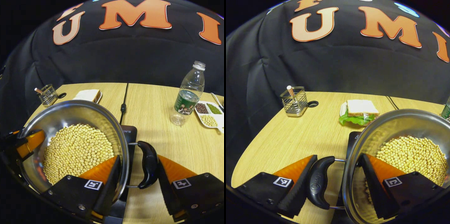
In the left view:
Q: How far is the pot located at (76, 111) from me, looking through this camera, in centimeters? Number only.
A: 23.2
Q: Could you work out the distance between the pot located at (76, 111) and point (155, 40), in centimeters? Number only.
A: 48.7
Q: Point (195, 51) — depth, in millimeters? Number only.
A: 284
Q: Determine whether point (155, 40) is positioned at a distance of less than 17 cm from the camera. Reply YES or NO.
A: NO
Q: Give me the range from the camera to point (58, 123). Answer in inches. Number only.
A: 9.7
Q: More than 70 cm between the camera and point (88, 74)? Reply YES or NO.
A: NO
